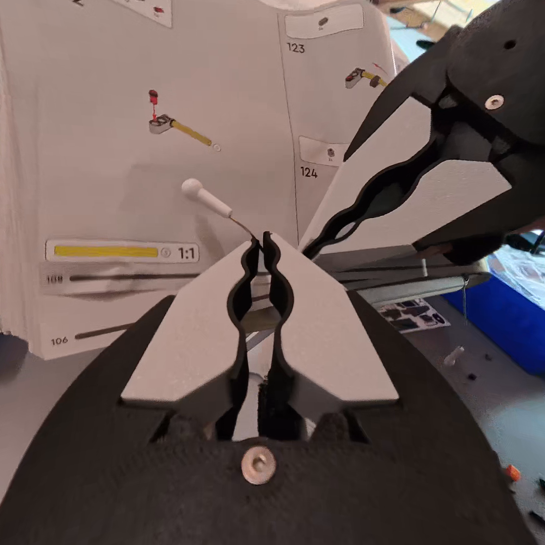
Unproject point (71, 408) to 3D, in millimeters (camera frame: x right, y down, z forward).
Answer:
(-44, 30, 60)

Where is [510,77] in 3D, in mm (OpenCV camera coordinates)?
(93, -77, 115)

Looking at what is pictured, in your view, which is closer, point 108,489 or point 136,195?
point 108,489

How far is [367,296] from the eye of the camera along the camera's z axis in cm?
19.4

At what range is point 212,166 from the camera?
15.3cm

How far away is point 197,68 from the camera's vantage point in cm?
15.5

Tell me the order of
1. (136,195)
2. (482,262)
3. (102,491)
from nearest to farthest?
1. (102,491)
2. (136,195)
3. (482,262)

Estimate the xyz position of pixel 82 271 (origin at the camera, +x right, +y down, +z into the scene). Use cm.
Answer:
(-8.1, 0.0, 11.7)

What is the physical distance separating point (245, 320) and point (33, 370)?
23.5 centimetres

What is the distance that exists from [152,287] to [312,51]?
0.621ft

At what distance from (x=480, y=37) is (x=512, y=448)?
1.433 ft

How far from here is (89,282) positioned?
118mm

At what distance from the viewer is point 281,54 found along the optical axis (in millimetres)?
185

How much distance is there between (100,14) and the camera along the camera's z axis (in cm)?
13.1

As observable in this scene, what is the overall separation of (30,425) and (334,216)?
285mm

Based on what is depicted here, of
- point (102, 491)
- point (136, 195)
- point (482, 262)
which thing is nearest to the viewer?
point (102, 491)

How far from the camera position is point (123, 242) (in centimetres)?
12.6

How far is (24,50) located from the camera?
0.369ft

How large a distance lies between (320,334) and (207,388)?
3.4cm

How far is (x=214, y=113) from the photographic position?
0.516 feet

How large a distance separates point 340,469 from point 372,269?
0.490 feet

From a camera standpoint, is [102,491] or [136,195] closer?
[102,491]
